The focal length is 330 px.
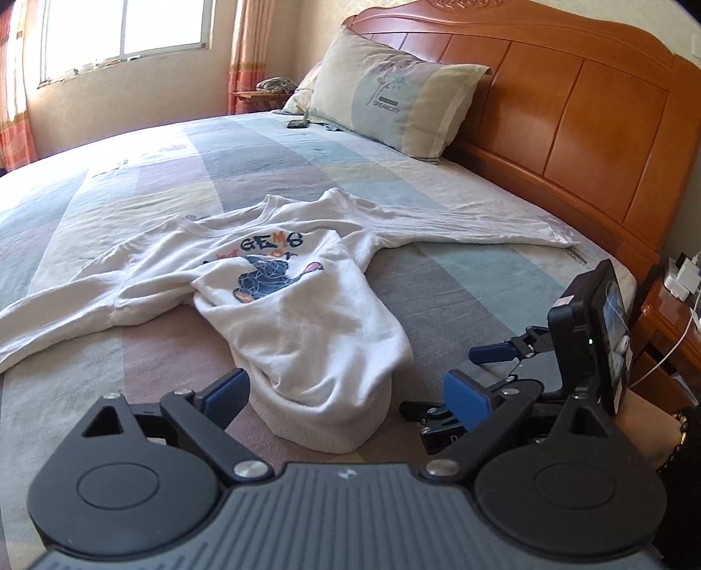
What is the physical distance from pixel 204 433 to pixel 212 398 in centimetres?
3.3

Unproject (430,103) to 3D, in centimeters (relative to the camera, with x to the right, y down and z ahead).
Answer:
(23.2, -53.8, 78.0)

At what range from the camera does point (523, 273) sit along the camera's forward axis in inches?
17.97

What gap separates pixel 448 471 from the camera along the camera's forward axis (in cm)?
5.8

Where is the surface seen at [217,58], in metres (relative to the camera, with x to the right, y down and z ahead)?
(-0.967, -1.763, 1.807)

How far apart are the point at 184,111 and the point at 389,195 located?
216.7 centimetres

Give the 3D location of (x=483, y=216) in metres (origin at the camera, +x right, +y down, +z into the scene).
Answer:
(0.271, -0.157, 0.596)

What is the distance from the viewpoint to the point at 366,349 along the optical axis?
0.262m

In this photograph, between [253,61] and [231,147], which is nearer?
[231,147]

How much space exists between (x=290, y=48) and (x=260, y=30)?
327mm

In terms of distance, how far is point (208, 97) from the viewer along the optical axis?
1959 millimetres

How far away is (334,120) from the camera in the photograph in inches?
43.10

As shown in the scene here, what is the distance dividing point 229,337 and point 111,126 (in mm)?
2488

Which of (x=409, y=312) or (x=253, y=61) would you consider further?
(x=253, y=61)

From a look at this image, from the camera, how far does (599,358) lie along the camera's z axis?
0.148 m

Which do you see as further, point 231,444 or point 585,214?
point 585,214

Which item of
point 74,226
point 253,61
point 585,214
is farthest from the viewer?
point 253,61

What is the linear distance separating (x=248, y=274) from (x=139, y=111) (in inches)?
93.46

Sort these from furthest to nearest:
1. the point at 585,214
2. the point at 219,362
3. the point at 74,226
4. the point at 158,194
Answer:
the point at 585,214 > the point at 158,194 > the point at 74,226 > the point at 219,362

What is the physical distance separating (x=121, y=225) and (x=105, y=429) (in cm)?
51.7

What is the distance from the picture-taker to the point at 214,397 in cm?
10.5

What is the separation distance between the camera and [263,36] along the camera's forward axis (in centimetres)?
176.6

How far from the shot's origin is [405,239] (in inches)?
18.62
